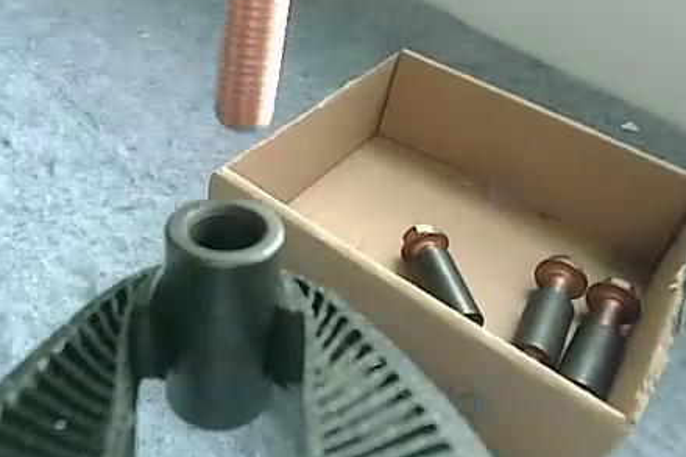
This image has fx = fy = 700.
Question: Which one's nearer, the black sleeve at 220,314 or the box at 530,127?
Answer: the black sleeve

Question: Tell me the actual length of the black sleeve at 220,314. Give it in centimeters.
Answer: 3.8 cm

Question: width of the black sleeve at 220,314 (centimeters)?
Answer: 2.6 cm

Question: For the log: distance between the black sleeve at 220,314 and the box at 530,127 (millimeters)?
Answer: 260 mm

